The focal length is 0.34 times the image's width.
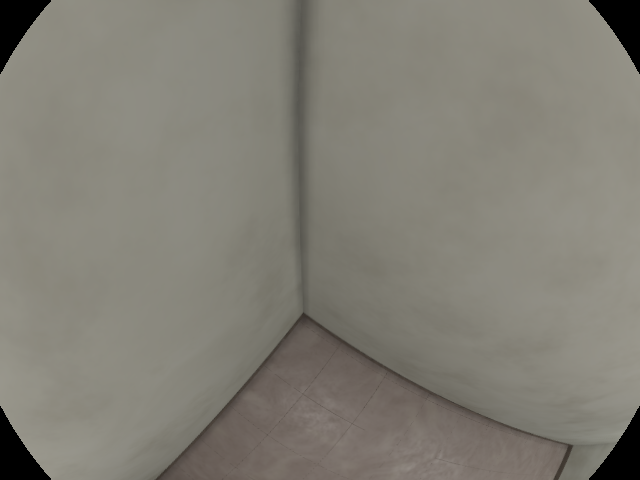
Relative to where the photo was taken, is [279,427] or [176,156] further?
[279,427]

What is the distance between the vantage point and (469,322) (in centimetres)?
37.9

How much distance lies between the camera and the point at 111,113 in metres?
0.09

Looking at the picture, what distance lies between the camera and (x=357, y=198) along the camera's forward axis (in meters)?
0.35

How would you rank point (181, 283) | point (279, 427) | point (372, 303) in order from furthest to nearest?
point (279, 427)
point (372, 303)
point (181, 283)

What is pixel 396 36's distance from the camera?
0.14m

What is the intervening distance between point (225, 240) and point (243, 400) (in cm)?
137.3

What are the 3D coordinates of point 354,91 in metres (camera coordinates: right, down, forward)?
(0.041, -0.177, 0.214)

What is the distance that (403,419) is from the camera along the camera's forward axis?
106.8 cm

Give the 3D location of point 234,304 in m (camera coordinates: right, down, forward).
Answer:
(-0.196, 0.148, 0.455)

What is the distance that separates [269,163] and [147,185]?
18.4 centimetres

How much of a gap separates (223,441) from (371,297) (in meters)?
1.48

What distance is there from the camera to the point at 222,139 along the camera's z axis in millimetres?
207

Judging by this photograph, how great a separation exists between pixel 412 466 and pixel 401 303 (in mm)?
1581

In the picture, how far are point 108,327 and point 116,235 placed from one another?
134 millimetres

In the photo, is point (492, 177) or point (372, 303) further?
point (372, 303)

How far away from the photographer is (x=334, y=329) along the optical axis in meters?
1.21

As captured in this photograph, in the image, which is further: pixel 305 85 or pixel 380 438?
pixel 380 438

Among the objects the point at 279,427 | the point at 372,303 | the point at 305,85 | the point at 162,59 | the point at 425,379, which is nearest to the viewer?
the point at 162,59

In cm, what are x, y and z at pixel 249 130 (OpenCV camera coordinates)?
(-8.6, -13.4, 23.3)

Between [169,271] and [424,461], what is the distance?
195.5cm

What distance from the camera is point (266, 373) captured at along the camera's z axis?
1224 mm

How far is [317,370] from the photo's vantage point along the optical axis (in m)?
1.26
